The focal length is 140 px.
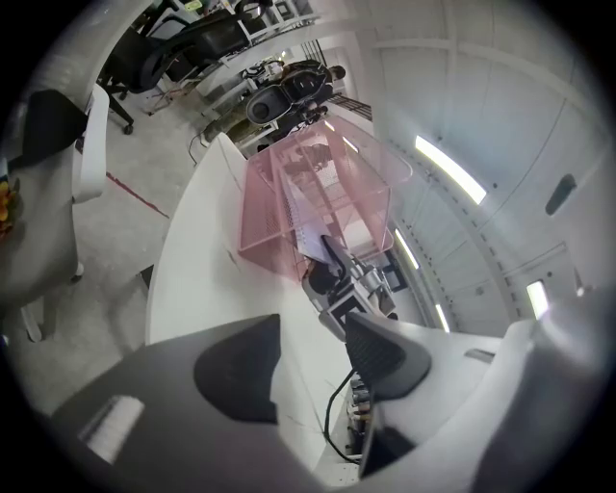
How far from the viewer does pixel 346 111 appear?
393.9cm

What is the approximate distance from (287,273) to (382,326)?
29.4cm

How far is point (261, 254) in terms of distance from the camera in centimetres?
26.9

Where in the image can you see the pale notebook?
(308, 234)

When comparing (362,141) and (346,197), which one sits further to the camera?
(362,141)

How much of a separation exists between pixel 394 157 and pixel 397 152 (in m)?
3.35

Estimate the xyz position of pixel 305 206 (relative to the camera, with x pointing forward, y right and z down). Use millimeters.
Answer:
(205, -7, -55)

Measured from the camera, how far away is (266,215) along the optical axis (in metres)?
0.23

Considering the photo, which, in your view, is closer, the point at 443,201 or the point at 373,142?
the point at 373,142

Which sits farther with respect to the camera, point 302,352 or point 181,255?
point 302,352

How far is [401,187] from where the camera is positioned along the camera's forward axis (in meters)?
3.15

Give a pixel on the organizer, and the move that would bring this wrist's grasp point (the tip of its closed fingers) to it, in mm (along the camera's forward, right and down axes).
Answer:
(290, 194), offset (119, -41, -136)

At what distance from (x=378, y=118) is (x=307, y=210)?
11.890 feet

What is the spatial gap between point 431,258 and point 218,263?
4173 mm

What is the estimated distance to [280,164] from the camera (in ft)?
0.97

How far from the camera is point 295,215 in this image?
20.0 cm

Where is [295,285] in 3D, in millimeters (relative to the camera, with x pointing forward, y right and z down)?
(385, -39, 112)

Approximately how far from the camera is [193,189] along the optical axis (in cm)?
16.2

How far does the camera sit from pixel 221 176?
0.24 meters
